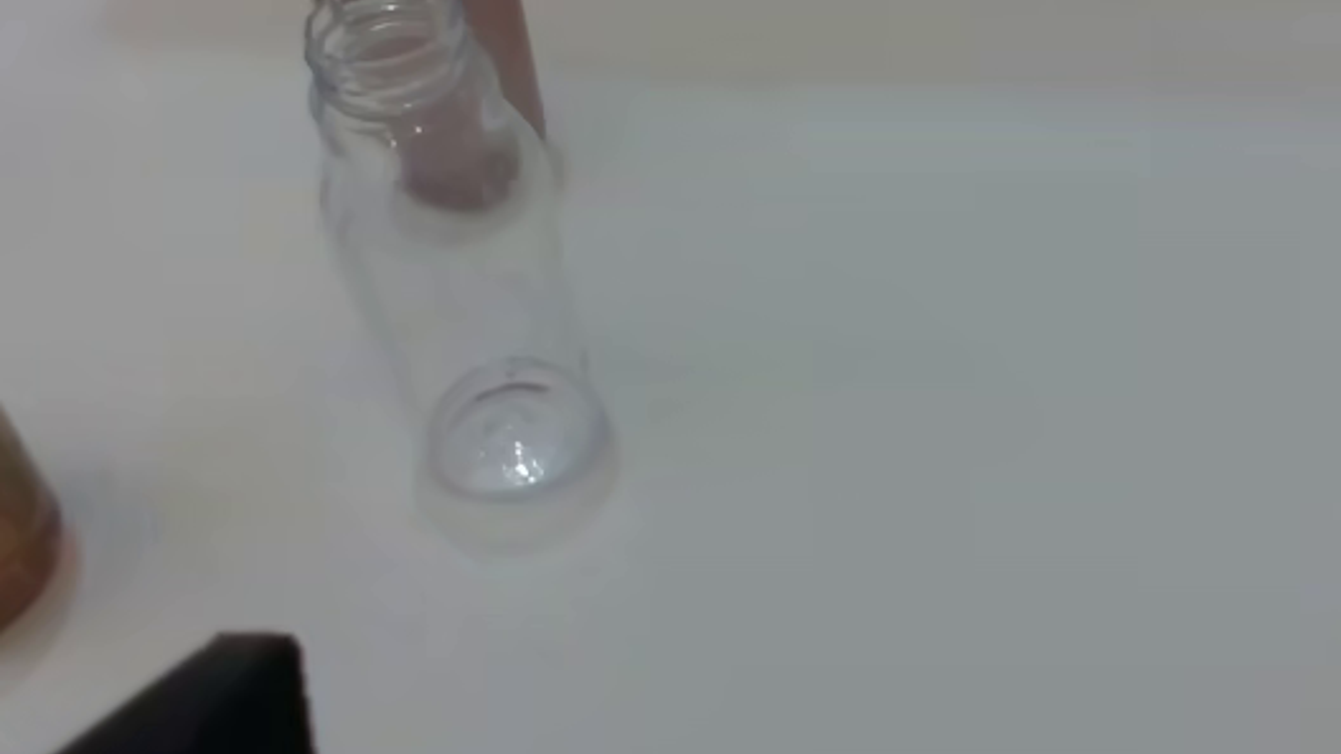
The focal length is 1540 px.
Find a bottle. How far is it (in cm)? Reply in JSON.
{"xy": [438, 178], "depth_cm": 38.9}
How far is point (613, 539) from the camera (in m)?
0.453
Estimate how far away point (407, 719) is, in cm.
41.7
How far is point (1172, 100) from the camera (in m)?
0.584
